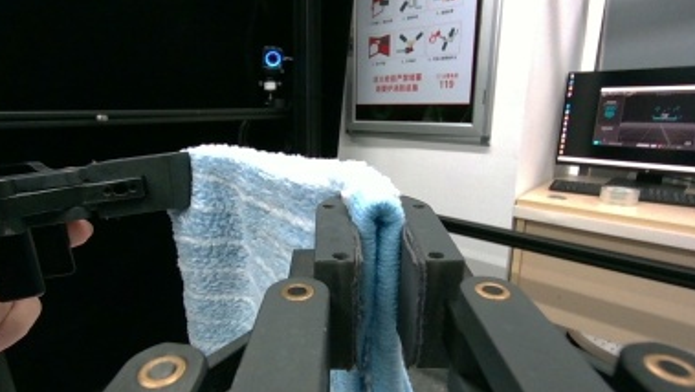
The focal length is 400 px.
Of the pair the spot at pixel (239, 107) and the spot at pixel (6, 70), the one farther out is the spot at pixel (239, 107).
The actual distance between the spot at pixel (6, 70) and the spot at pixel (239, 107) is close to 661 millimetres.
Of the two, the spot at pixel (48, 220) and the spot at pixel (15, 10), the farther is the spot at pixel (15, 10).
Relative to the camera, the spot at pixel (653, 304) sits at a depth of 1186 millimetres.
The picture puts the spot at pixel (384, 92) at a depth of 1593 millimetres.
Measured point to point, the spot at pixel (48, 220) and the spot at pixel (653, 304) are 1483 millimetres apart.
